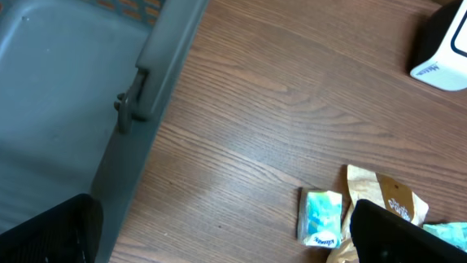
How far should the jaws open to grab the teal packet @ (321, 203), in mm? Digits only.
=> 55
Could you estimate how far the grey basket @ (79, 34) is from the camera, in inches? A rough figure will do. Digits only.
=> 14
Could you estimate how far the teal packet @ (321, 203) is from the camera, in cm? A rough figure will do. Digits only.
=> 35
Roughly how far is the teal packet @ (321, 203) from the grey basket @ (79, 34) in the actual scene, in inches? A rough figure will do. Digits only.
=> 16
